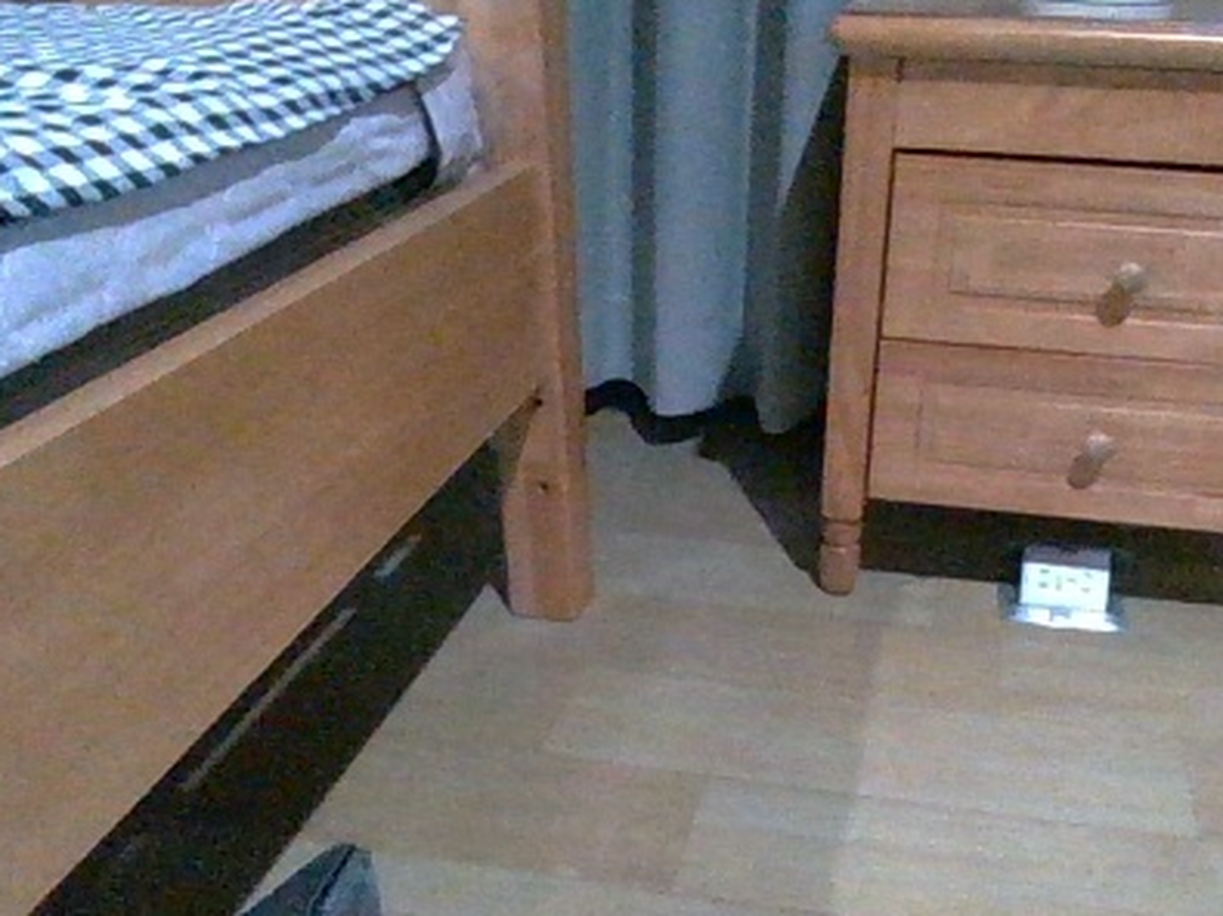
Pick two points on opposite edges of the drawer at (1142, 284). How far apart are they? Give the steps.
Actual size: about 13.7 cm
Edges: (1137, 357), (1151, 172)
Size in the image = sqrt((1151 - 1137)^2 + (357 - 172)^2) = 186 px
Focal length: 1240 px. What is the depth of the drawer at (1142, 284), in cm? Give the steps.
Depth = focal length * actual size / size in the image = 1240 * 13.7 / 186 = 91.3 cm
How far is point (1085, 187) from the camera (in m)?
0.920
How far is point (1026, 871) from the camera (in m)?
0.852
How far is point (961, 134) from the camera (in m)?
0.903
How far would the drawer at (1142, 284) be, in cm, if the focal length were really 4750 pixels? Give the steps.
Depth = focal length * actual size / size in the image = 4750 * 13.7 / 186 = 349.9 cm
